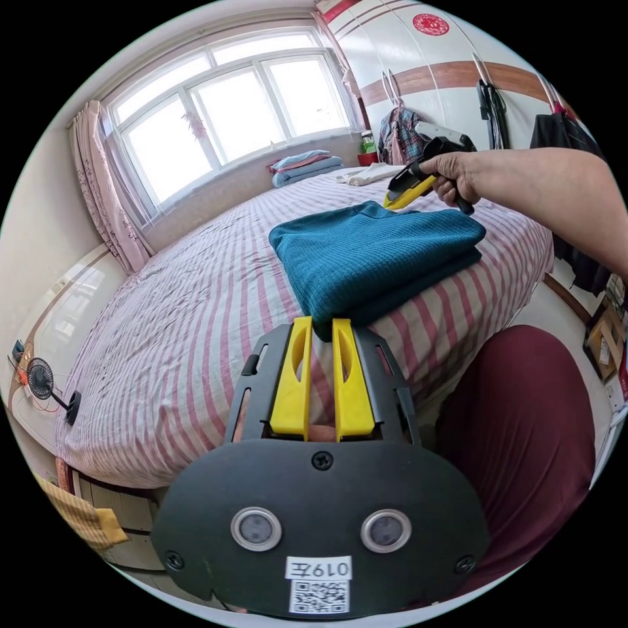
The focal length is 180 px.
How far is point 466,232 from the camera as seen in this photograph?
0.795 ft

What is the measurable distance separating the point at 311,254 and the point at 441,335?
0.961ft

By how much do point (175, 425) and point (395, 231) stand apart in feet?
1.934

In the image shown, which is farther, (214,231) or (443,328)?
(214,231)

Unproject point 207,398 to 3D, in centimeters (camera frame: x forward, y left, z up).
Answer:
(28.2, 20.0, -14.7)

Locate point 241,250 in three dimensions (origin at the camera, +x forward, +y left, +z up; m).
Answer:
(0.713, 0.322, 0.284)

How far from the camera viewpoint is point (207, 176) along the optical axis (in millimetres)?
2107

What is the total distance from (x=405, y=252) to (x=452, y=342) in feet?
0.651

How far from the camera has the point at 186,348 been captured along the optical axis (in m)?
0.392

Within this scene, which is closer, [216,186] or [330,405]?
[330,405]

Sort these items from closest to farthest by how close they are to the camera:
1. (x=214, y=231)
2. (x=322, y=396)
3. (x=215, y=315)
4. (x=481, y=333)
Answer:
(x=322, y=396), (x=481, y=333), (x=215, y=315), (x=214, y=231)

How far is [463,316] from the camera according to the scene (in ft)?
0.943

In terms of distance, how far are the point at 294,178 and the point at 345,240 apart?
2.179 meters

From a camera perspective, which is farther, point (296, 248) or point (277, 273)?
point (277, 273)

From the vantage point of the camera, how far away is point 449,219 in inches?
10.17

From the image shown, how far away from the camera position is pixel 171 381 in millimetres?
328

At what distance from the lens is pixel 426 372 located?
305 mm

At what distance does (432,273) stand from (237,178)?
3114mm

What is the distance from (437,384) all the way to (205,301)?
0.742 meters

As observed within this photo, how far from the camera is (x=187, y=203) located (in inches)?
82.58

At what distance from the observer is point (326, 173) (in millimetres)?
1873

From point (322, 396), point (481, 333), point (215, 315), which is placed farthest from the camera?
point (215, 315)

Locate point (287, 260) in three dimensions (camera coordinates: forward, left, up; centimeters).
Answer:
(38.0, 6.3, 12.3)
